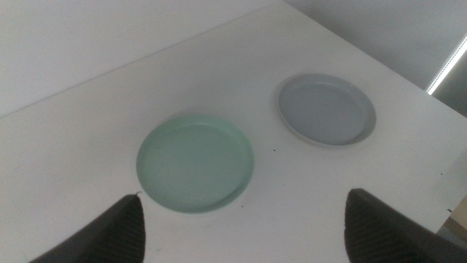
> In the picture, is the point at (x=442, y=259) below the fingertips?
Yes
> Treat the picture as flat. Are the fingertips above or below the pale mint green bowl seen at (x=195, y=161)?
Below
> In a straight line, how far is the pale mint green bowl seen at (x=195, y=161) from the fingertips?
About 0.447 meters
